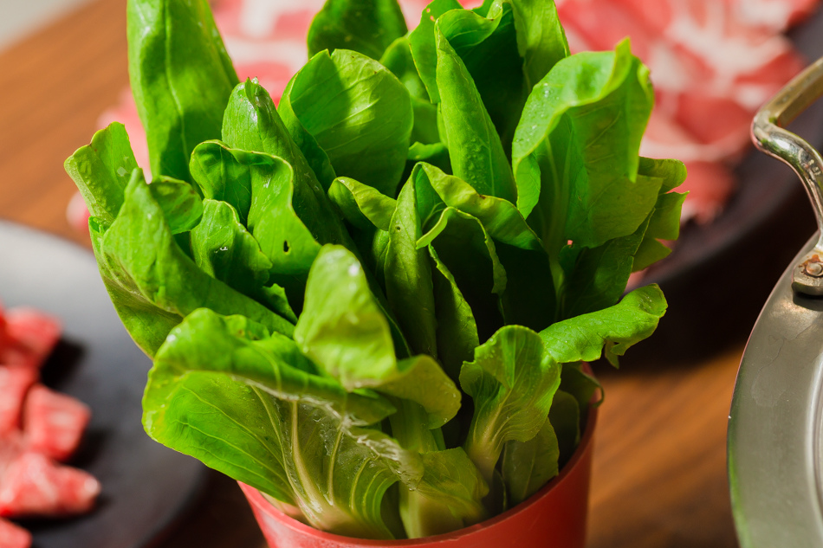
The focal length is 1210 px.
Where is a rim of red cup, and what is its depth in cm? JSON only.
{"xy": [437, 538], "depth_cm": 26.8}
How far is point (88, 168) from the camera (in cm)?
24.7
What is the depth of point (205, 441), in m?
0.260
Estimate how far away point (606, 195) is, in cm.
24.8
